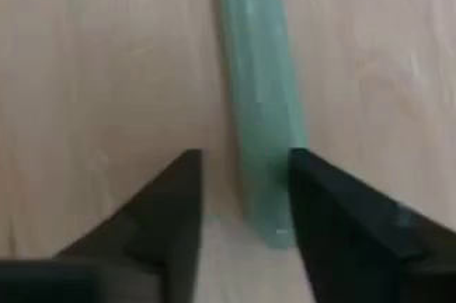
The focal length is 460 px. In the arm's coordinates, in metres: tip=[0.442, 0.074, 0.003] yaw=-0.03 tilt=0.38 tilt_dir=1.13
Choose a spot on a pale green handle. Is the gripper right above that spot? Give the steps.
Pale green handle: at (267, 201)
Where the gripper would land: (239, 159)
Gap right in the picture ≈ 0.007 m
Gap up in the picture ≈ -0.011 m
Picture right, in the arm's axes = (cos(yaw), sin(yaw)) = (cos(-0.03), sin(-0.03)) = (1.000, -0.030)
Picture up, in the arm's axes = (-sin(yaw), cos(yaw)) = (0.030, 1.000)
Move = gap right × picture right + gap up × picture up = 0.007 × (1.000, -0.030) + (-0.011) × (0.030, 1.000) = (0.007, -0.011) m
New position = tip + move = (0.442, 0.074) + (0.007, -0.011) = (0.449, 0.063) m
Distance to move = √(0.007² + (-0.011)²) = 0.013 m
Lined up (within 0.02 m)? 0.013 < 0.02, so yes
